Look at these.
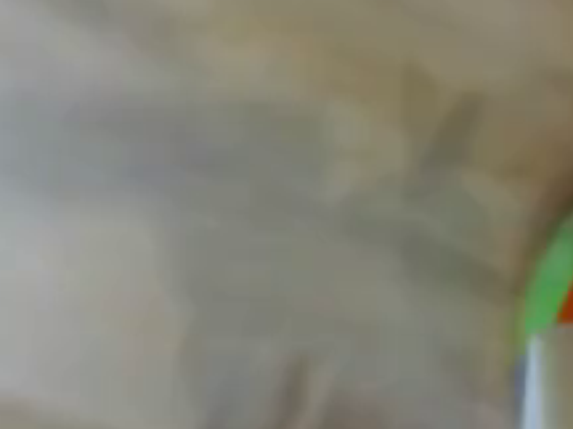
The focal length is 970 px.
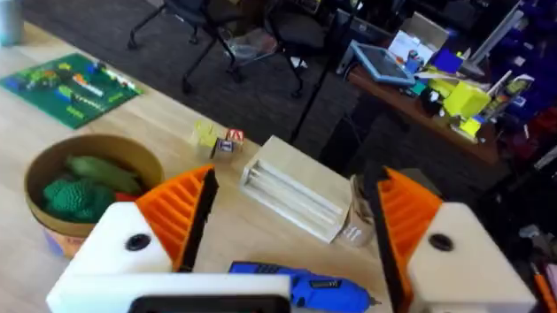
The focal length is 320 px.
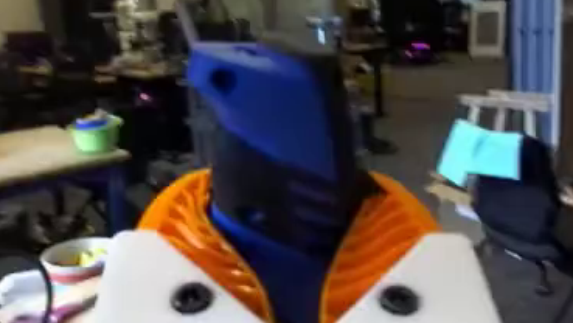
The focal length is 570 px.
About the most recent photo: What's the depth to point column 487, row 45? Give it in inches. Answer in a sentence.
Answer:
The distance between the lens and point column 487, row 45 is 175.6 inches.
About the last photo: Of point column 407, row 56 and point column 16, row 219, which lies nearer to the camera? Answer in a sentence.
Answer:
Checking point column 407, row 56 against point column 16, row 219, the one with less depth is point column 16, row 219.
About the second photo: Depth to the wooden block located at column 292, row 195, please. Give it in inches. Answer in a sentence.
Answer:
The wooden block located at column 292, row 195 appears at a camera distance of 21.9 inches.
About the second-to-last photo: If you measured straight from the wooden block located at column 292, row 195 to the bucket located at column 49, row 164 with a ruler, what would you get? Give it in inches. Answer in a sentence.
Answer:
The wooden block located at column 292, row 195 and the bucket located at column 49, row 164 are 13.5 inches apart.
